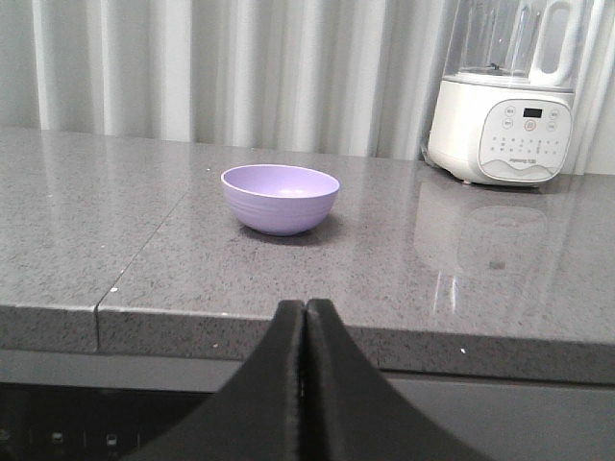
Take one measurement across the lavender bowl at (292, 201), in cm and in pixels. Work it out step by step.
Physical size ≈ 11.5 cm
Opposite edges: (225, 194), (332, 206)
Size in the image = √((332 - 225)² + (206 - 194)²) = 108 px
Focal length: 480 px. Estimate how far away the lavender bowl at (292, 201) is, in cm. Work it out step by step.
Distance = focal length × physical size / size in the image = 480 × 11.5 / 108 = 51.1 cm
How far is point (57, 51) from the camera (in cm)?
92.8
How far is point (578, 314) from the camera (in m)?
0.424
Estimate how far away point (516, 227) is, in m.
0.632
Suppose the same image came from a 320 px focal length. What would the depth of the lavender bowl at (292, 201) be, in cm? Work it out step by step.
Distance = focal length × physical size / size in the image = 320 × 11.5 / 108 = 34.1 cm
